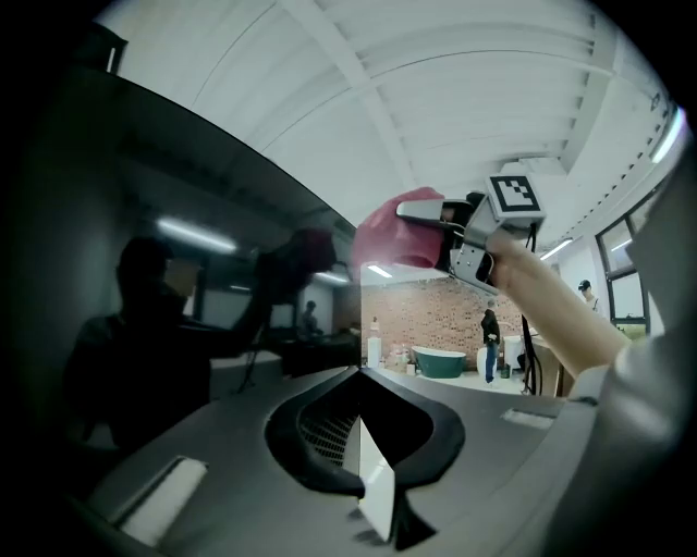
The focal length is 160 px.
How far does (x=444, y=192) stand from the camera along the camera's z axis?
1676mm

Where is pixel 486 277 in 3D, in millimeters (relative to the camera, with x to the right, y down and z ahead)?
(167, -4, 167)

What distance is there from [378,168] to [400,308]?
331.7 centimetres

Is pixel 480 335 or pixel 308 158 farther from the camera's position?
pixel 480 335

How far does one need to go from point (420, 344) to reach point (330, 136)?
157.38 inches

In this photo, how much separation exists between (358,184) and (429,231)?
5.872ft

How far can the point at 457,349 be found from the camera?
304.1 cm

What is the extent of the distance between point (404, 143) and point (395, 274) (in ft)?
11.37

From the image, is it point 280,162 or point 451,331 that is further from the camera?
point 451,331

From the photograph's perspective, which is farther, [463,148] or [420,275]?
[420,275]

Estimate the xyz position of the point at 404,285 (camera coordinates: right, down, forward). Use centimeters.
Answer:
(145.6, 11.5, 418.3)

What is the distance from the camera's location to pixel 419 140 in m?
1.07

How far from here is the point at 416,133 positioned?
1003 mm

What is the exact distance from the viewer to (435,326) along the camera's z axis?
3.46m

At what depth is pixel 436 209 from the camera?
0.628 feet

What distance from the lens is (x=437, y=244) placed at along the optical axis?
8.57 inches

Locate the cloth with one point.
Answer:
(387,234)

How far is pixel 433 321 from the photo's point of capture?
3.51m
